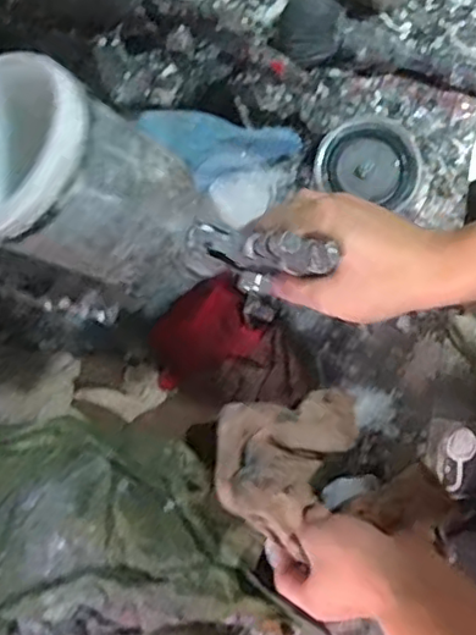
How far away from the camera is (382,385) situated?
663 mm

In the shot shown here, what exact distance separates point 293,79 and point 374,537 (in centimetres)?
36.7

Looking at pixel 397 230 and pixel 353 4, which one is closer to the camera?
pixel 397 230

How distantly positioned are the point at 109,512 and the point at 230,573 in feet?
0.371

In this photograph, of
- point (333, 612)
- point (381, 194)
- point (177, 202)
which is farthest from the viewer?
point (381, 194)

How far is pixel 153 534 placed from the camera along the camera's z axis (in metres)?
0.640

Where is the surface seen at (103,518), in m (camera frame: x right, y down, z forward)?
(-0.104, 0.159, 0.641)

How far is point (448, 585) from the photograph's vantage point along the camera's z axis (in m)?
0.454

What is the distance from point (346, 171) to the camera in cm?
64.9

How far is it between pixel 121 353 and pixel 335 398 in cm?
21.4

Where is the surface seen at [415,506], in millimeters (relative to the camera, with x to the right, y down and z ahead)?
(137, 141, 547)

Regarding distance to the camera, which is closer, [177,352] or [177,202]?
[177,202]

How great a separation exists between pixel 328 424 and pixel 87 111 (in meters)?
0.365

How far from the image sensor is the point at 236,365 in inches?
26.59

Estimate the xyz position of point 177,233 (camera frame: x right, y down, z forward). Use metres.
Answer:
(-0.032, -0.049, 0.405)

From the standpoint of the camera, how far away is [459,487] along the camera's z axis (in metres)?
1.022

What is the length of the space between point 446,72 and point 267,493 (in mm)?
408

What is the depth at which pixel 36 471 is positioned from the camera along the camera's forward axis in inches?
25.02

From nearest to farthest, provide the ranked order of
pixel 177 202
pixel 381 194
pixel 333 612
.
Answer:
pixel 177 202 → pixel 333 612 → pixel 381 194

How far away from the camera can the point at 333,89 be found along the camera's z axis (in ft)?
2.191

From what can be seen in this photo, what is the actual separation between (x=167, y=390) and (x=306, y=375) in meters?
0.130

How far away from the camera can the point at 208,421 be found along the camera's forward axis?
684 millimetres

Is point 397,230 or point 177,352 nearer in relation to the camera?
point 397,230
